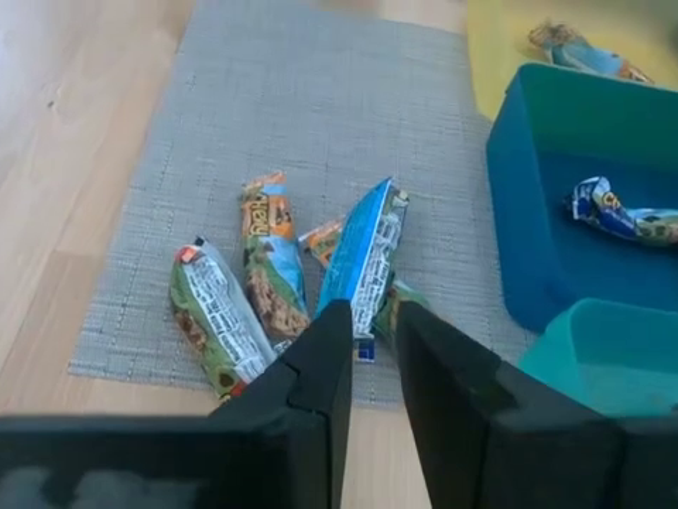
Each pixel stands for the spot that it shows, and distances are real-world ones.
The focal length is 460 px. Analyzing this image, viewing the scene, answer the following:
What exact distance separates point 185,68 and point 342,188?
0.16m

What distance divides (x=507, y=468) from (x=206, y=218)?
0.882 ft

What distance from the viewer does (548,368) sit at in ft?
0.79

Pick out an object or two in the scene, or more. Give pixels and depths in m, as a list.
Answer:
- bar [650,225]: 0.323 m

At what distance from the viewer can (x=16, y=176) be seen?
0.29 m

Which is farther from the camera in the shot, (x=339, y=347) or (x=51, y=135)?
(x=51, y=135)

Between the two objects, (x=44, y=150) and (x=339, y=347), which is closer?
(x=339, y=347)

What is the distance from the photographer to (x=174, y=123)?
32.9 centimetres

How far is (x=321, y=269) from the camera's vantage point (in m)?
0.29

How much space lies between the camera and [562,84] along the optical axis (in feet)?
1.10

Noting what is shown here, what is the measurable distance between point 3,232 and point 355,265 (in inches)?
8.22

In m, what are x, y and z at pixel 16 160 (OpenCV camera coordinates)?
(-0.209, -0.061, 0.292)

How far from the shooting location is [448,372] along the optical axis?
0.07 metres

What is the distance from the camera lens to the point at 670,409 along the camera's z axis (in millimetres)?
285

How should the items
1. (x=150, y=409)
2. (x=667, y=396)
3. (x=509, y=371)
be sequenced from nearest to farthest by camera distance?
(x=509, y=371) → (x=150, y=409) → (x=667, y=396)

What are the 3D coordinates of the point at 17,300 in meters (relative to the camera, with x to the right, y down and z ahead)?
(-0.178, 0.025, 0.250)

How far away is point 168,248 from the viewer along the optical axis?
0.28 metres

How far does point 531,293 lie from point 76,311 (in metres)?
0.26
